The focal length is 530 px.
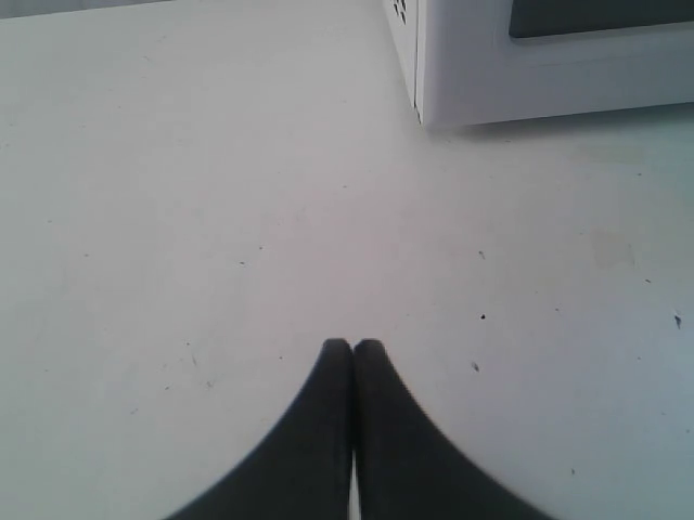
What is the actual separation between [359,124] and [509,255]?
0.628 feet

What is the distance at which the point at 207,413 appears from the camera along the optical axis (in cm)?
26.4

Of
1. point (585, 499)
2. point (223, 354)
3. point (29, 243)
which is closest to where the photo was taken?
point (585, 499)

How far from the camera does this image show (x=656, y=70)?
1.345 feet

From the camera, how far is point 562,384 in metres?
0.267

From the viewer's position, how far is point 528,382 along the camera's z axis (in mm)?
269

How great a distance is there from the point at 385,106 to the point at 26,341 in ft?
1.090

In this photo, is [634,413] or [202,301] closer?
[634,413]

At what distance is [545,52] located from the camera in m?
0.397

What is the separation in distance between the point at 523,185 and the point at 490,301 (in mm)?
118

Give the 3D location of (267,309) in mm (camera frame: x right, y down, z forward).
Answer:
(-46, 44, 317)

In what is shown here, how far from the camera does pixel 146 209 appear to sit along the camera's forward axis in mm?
396

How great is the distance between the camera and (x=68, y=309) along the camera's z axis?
326 millimetres

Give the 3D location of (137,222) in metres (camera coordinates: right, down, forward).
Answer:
(-0.149, -0.010, 0.385)

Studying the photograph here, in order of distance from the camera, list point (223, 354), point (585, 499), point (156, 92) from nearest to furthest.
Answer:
point (585, 499), point (223, 354), point (156, 92)

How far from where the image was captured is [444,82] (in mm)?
397

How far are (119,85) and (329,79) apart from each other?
211 mm

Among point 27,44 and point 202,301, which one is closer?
point 202,301

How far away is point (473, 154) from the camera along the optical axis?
1.382 ft

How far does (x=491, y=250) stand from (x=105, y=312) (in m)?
0.241

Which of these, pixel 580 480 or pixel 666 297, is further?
pixel 666 297

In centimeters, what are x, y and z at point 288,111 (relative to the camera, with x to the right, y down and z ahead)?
(-5.1, -11.4, 48.6)

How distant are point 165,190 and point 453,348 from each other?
0.252 meters
